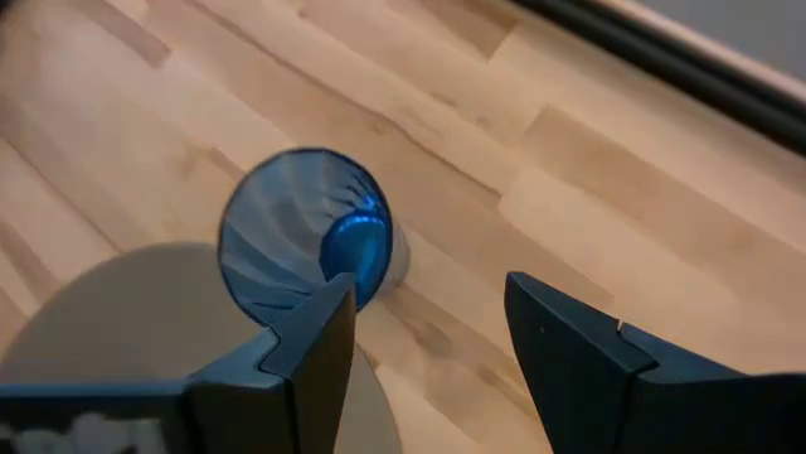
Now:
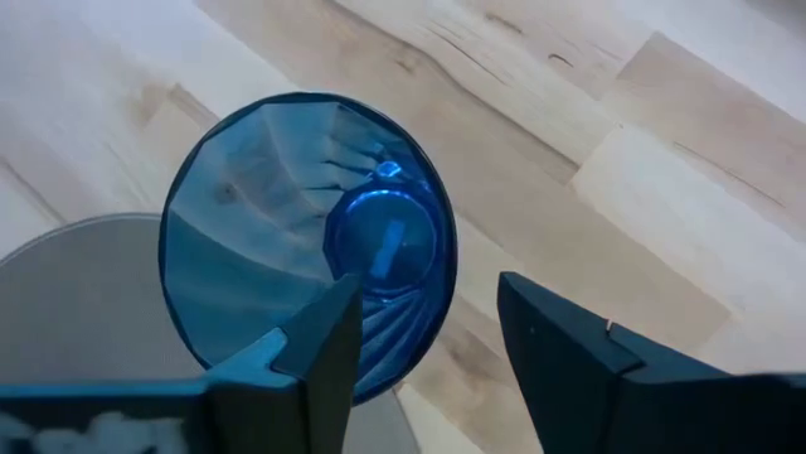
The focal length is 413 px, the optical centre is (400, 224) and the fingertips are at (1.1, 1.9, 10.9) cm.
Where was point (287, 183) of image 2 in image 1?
[297, 213]
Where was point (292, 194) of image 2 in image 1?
[300, 221]
